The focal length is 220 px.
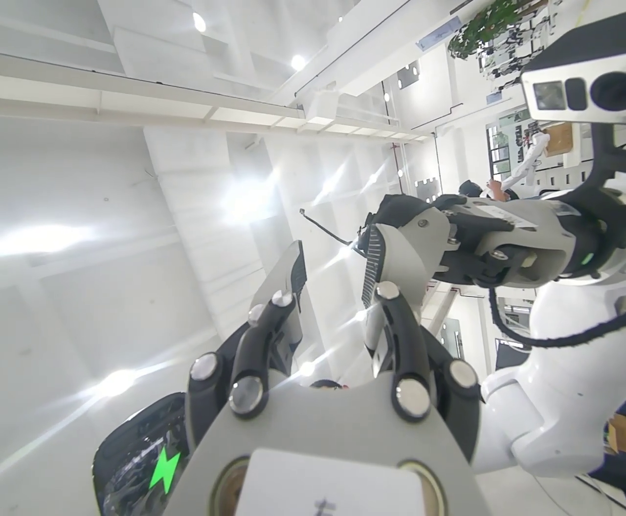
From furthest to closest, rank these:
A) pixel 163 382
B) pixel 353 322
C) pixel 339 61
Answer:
pixel 353 322
pixel 339 61
pixel 163 382

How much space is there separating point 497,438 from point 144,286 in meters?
4.735

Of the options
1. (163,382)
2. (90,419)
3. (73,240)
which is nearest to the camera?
(90,419)

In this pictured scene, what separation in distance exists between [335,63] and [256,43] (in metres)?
1.664

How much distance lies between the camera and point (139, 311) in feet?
11.686

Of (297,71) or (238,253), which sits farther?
(297,71)

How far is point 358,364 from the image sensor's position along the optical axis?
6234 millimetres

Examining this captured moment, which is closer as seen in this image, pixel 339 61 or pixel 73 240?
pixel 73 240

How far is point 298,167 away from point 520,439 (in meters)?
5.603

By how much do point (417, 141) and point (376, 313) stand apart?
8626 mm

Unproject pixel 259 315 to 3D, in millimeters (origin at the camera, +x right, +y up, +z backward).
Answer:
(-27, -27, -80)

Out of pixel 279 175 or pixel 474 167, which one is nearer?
pixel 279 175

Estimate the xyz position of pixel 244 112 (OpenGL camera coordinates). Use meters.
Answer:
(-1.643, 2.420, -4.080)

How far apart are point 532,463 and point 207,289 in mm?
4812

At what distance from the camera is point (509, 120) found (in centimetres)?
541.6

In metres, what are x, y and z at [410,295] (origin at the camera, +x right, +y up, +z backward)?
(0.037, -0.025, -0.101)

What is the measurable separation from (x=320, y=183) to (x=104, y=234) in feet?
13.919

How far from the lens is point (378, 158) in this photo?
7279 mm

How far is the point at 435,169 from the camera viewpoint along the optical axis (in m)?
7.153

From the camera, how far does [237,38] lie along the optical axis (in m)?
4.122

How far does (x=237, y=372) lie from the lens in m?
0.063

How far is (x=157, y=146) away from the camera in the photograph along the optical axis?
374.9 cm

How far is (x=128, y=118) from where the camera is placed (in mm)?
3443
